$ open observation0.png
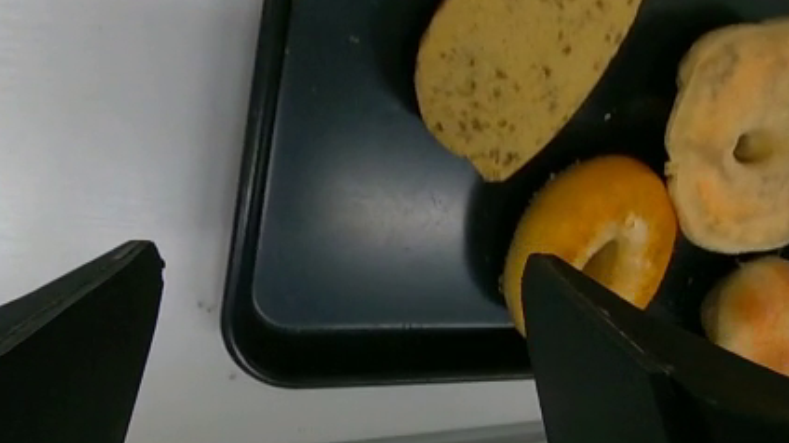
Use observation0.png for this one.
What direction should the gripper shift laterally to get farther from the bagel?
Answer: left
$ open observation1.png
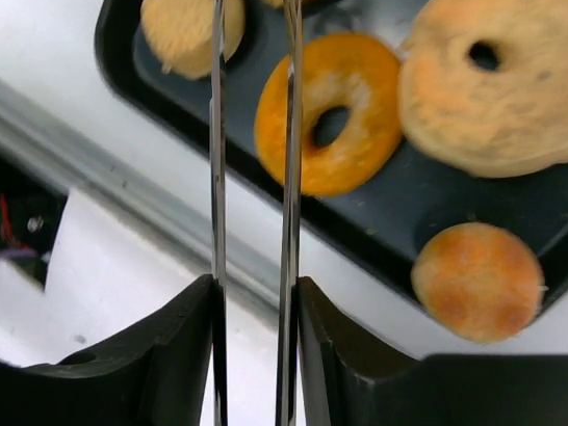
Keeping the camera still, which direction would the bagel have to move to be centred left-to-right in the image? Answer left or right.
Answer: right
